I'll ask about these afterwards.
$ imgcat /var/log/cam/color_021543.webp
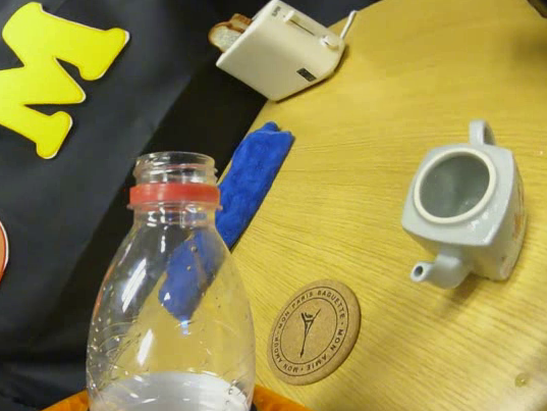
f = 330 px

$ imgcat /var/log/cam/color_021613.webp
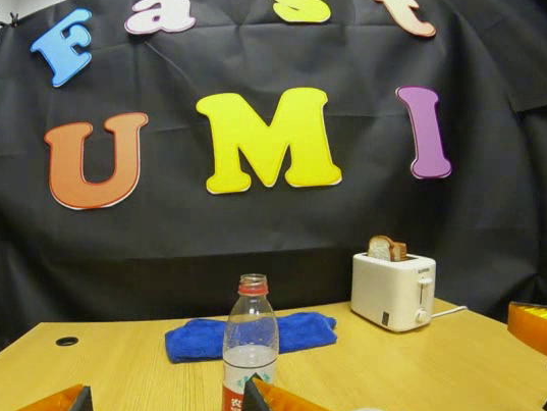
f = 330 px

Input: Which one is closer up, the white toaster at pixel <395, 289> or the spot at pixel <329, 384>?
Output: the spot at pixel <329, 384>
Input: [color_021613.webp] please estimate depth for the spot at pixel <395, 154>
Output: 870 millimeters
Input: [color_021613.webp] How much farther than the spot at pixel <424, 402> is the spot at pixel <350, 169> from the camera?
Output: 504 millimeters
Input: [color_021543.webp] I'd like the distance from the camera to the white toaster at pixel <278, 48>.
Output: 462 millimeters
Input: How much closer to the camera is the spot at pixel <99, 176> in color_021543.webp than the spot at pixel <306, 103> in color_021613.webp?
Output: 303 millimeters
